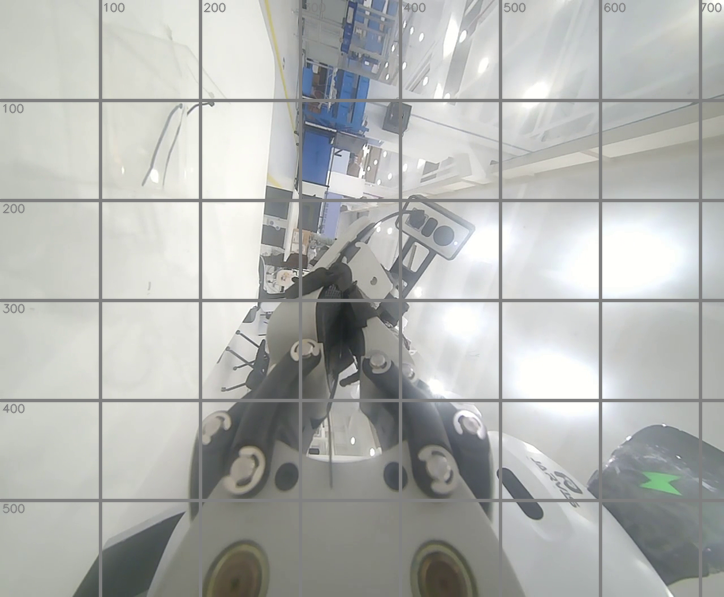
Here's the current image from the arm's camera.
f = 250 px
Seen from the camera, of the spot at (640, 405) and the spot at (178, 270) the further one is the spot at (640, 405).
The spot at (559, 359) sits 3.56 m from the camera.
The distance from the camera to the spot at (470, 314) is 4.86 m.
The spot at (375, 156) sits 6.33 m from the camera.
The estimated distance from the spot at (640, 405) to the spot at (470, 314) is 2.38 m.
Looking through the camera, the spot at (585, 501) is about 0.35 m away.
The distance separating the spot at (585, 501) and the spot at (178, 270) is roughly 0.61 m.
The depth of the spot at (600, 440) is 3.08 m.
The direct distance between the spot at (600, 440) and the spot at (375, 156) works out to 6.64 m.
